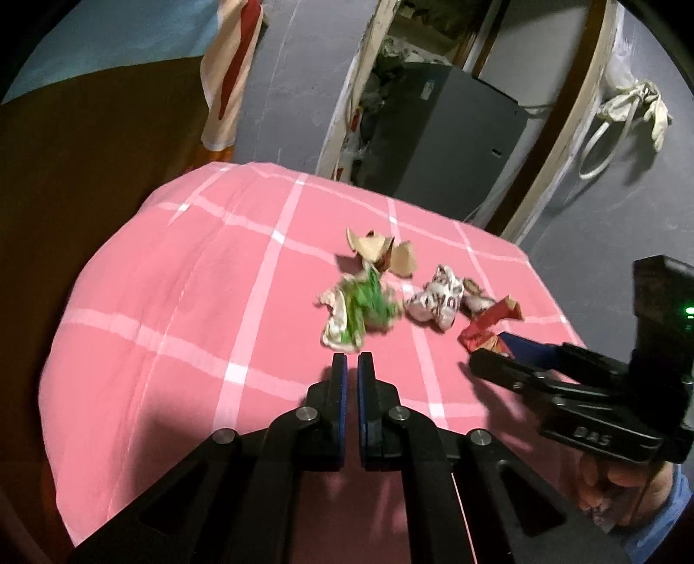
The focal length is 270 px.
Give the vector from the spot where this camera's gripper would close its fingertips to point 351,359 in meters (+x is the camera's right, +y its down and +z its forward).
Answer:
(0.002, 0.001, 0.010)

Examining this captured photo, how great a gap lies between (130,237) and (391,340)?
179 mm

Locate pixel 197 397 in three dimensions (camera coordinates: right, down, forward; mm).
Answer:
(-63, 43, 91)

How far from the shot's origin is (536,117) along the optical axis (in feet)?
2.59

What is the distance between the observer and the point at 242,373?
109 mm

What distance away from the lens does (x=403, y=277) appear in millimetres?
217

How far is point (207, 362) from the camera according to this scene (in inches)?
4.04

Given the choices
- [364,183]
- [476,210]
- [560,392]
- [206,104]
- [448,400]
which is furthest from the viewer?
[364,183]

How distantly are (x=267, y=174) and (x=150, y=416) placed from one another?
23.9cm

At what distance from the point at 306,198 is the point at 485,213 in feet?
3.68

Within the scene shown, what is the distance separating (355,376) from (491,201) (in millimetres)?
1211

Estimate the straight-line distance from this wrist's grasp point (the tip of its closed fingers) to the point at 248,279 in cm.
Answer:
7.2

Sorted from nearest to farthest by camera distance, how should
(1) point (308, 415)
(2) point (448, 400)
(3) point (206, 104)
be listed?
(1) point (308, 415)
(2) point (448, 400)
(3) point (206, 104)

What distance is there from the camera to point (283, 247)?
174 mm

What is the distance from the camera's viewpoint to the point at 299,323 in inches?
5.55

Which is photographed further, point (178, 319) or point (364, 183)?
point (364, 183)

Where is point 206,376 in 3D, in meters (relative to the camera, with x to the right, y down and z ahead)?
(-0.061, 0.036, 0.098)

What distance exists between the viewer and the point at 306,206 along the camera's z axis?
8.67 inches

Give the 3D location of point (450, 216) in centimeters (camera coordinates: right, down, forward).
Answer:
(49.8, -37.0, 119.4)

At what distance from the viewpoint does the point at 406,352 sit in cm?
15.8

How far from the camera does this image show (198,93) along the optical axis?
0.675 ft

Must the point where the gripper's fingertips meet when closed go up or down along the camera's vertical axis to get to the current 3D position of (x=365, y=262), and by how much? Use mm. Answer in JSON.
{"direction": "up", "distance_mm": 54}

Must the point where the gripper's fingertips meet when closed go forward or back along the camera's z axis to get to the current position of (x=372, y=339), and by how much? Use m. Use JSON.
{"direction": "forward", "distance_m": 0.024}

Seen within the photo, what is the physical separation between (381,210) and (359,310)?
0.17 m

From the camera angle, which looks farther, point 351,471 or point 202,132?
point 202,132

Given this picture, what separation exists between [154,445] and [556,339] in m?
0.33

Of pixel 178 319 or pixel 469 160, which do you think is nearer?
pixel 178 319
